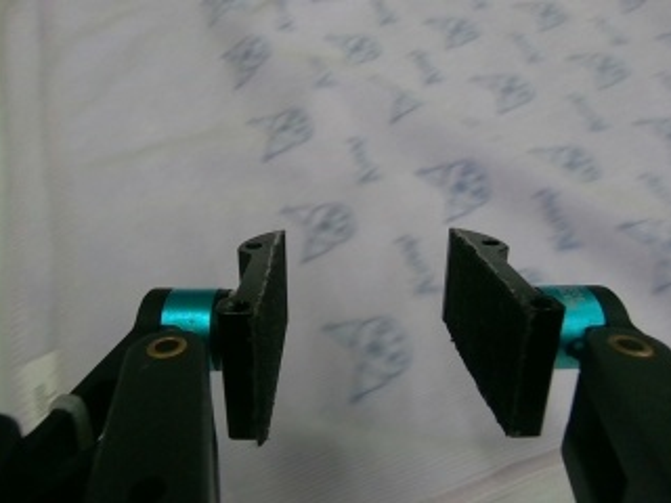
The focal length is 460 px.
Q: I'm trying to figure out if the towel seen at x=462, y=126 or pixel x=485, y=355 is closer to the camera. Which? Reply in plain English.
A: Closer: pixel x=485, y=355
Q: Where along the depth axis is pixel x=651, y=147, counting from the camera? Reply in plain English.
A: It's 22.1 centimeters away.
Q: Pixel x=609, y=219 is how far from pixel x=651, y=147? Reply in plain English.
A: Best guess: 5.6 centimeters.
